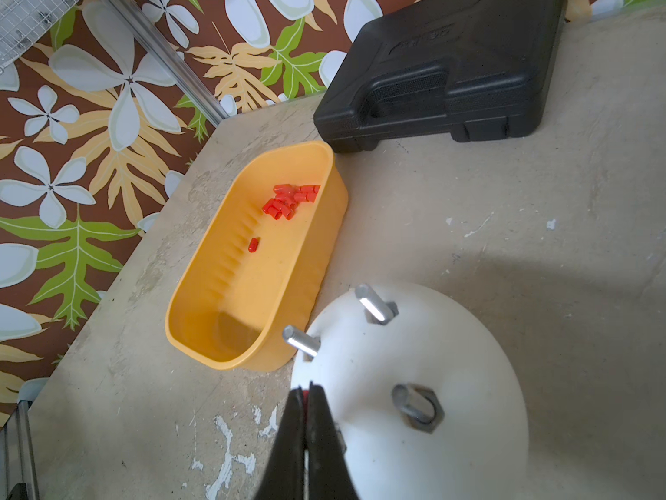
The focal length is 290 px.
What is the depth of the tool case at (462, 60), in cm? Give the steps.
Physical span: about 22.8 cm
Edges: (337, 71), (555, 53)
Span in pixels = sqrt((555 - 337)^2 + (71 - 53)^2) = 219 px
Depth = focal length * physical span / span in pixels = 290 * 22.8 / 219 = 30.2 cm
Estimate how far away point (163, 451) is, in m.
0.320
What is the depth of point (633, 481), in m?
0.144
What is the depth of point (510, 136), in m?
0.268
